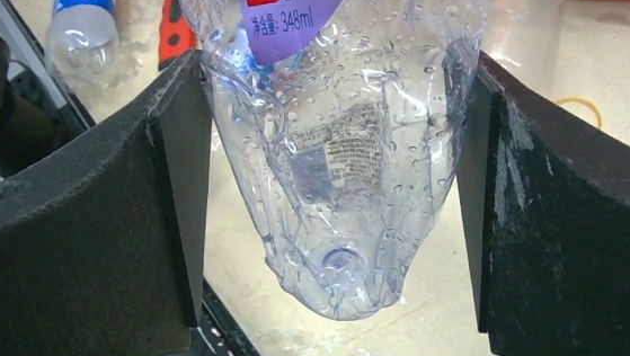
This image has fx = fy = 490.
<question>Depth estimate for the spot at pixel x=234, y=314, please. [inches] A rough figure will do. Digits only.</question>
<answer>15</answer>
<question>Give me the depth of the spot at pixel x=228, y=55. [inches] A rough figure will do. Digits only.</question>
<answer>4</answer>
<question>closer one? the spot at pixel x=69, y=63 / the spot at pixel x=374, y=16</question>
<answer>spot at pixel x=374, y=16</answer>
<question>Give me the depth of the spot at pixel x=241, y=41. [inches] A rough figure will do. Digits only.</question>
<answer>4</answer>
